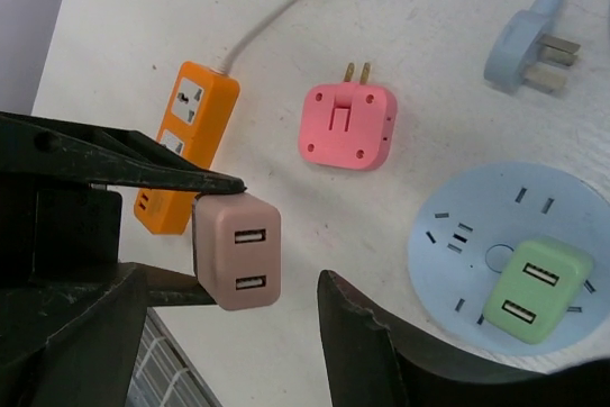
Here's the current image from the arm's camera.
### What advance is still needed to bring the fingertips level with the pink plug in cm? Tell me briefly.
The pink plug: 16.7 centimeters.

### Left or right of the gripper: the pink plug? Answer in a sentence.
I'd say right.

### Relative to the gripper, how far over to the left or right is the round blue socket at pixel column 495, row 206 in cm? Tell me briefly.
Best guess: 13.3 centimeters right.

